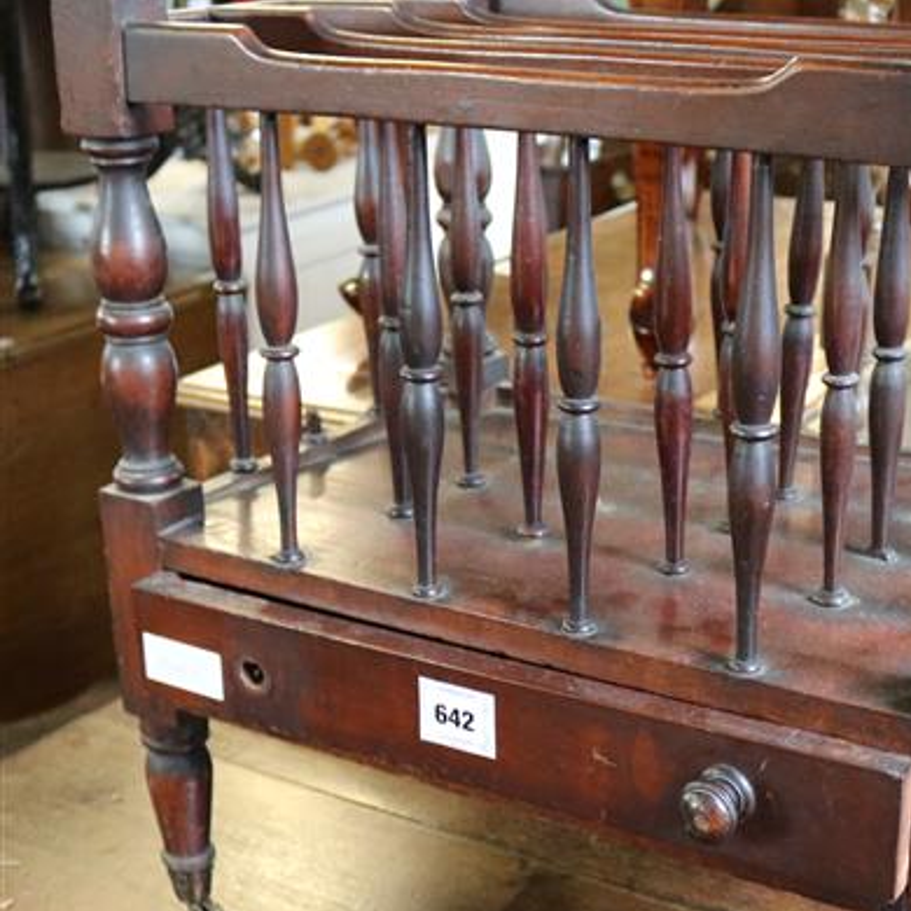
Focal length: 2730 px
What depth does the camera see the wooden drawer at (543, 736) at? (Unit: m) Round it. 1.22
